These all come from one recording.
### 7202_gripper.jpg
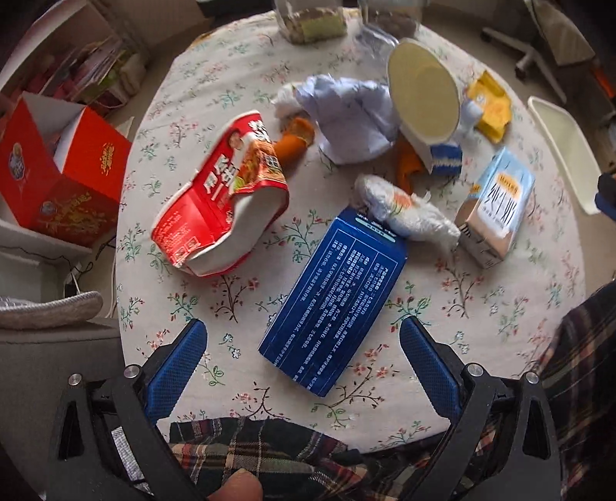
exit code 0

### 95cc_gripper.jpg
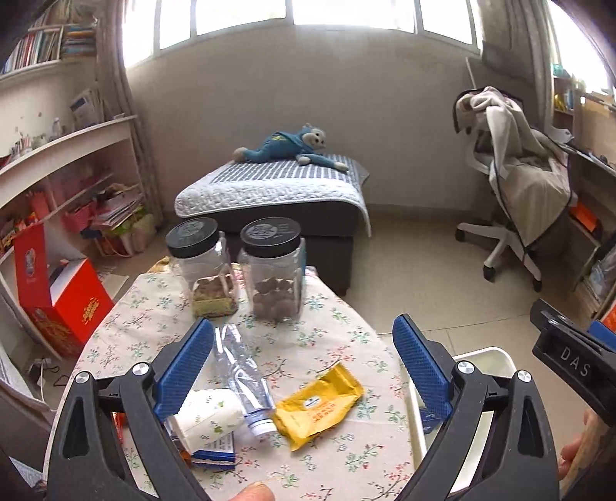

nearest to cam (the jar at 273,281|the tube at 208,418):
The tube
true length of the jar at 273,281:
18.2 centimetres
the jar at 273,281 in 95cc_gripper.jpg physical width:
9.8 centimetres
